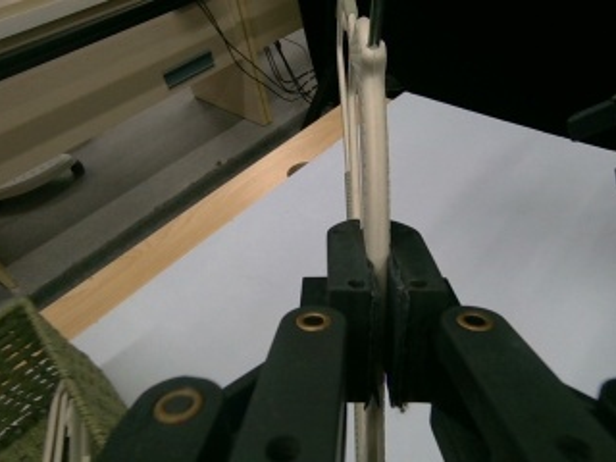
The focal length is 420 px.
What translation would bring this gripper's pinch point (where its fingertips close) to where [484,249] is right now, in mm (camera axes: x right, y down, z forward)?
(182, 14, 346)

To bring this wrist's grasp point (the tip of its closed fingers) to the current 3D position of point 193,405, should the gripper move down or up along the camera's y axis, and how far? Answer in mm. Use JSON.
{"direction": "down", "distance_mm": 17}

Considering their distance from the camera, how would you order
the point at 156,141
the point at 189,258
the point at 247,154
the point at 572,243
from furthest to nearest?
the point at 156,141 > the point at 247,154 > the point at 189,258 > the point at 572,243

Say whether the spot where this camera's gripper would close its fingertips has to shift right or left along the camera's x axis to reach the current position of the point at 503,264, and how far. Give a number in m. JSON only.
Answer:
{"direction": "right", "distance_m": 0.196}

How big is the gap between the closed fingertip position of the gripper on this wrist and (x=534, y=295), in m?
0.37

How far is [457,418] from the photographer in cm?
6.9

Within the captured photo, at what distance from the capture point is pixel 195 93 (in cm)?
214.4

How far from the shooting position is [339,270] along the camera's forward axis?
0.09 m

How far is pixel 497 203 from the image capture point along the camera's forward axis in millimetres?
505

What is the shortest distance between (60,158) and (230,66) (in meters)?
0.80

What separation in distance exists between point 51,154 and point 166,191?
406mm

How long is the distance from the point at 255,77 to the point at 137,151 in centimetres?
62.4

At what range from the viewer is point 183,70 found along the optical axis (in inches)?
60.14

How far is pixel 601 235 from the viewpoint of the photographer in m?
0.44

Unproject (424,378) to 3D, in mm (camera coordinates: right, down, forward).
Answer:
(23, 29, 81)

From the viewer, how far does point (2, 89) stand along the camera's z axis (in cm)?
119.1

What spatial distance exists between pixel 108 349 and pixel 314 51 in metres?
1.40

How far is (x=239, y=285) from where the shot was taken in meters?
0.48

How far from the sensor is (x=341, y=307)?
0.259 feet

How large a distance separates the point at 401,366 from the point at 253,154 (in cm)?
169.9

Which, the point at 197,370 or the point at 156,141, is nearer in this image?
the point at 197,370

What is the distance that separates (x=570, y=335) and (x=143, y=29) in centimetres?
147.1

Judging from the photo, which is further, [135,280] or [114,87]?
[114,87]

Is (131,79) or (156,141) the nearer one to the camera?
(131,79)

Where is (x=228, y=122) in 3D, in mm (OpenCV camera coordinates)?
(-367, -505, 1946)

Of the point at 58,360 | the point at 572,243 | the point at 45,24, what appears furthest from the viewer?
the point at 45,24

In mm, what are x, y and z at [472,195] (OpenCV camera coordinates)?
(210, -45, 521)
